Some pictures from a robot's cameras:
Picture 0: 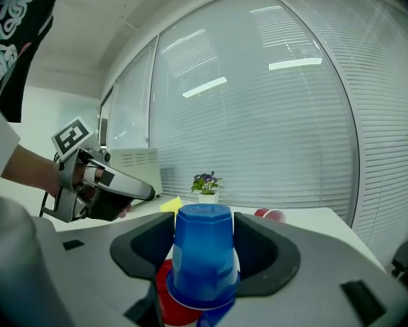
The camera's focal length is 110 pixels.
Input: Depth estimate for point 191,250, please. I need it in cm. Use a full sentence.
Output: The distance from the camera to point 191,250 comes out to 7.4cm.
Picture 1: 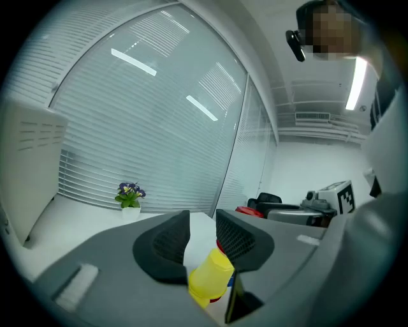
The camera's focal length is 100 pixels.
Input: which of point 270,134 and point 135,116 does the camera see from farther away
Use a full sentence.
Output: Of point 270,134 and point 135,116, the one with the larger depth is point 270,134.
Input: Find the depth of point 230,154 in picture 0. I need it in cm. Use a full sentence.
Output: Looking through the camera, point 230,154 in picture 0 is about 47.0cm away.
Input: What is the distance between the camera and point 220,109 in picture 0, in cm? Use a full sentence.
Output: The depth of point 220,109 in picture 0 is 48.0cm.
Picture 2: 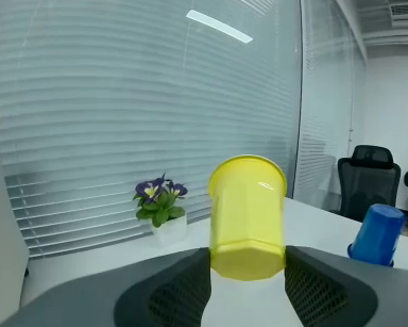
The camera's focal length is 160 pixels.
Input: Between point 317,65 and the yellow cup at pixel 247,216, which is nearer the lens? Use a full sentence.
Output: Looking at the yellow cup at pixel 247,216 and point 317,65, what sits nearer the lens is the yellow cup at pixel 247,216.
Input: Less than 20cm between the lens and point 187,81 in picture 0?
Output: no
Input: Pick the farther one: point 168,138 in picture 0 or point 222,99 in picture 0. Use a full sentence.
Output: Measured from the camera, the farther of point 168,138 in picture 0 and point 222,99 in picture 0 is point 168,138 in picture 0.
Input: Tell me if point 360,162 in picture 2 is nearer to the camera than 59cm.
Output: no
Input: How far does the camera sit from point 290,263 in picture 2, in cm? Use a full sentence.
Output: The camera is separated from point 290,263 in picture 2 by 7.6cm.
